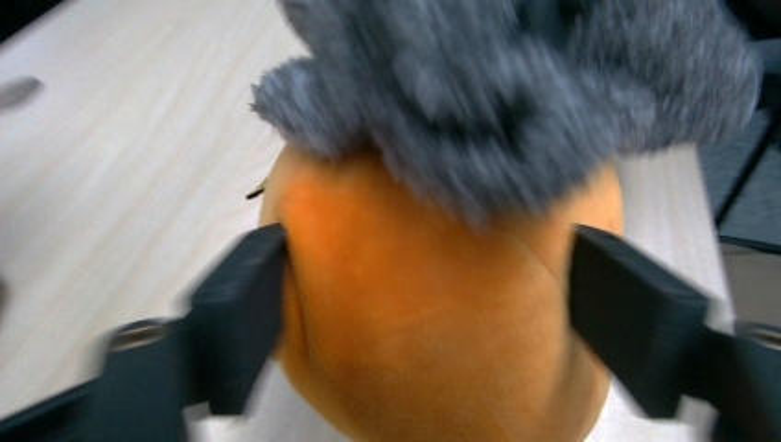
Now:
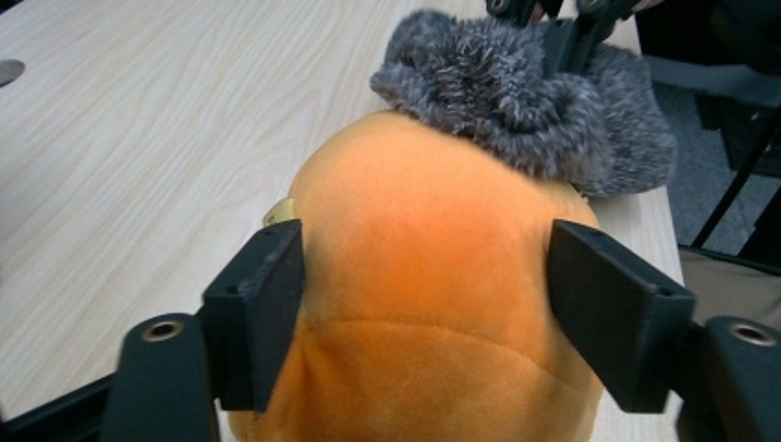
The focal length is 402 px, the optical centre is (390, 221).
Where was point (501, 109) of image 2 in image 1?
moved
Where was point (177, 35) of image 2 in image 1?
[183, 41]
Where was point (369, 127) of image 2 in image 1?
moved
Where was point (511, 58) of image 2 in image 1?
moved
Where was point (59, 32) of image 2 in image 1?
[72, 45]
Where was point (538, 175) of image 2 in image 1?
moved
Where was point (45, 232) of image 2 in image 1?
[54, 247]
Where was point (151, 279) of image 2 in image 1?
[155, 291]
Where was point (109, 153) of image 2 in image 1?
[116, 164]
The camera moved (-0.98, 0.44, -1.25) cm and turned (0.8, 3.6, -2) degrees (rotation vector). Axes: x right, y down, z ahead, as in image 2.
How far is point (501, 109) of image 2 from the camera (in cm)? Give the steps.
In image 1: it moved, so can't triangulate
Estimated depth ~ 12.7 cm
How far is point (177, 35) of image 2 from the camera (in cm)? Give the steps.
In image 1: (183, 41)
Lens distortion: small
Corrected for the turn = (183, 41) rotated by (-0.8, -3.6, 2) degrees = (158, 34)
Parallax in x = 158 - 177 = -19 px
Pixels from centre = 158 - 390 = -232 px
Depth = (focal length * move right - pixels from centre * move ahead) / parallax = (402 * (-0.98) - (-232) * (-1.25)) / (-19) = (-393.96 - 290) / (-19) = -683.96 / (-19) = 36.0 cm
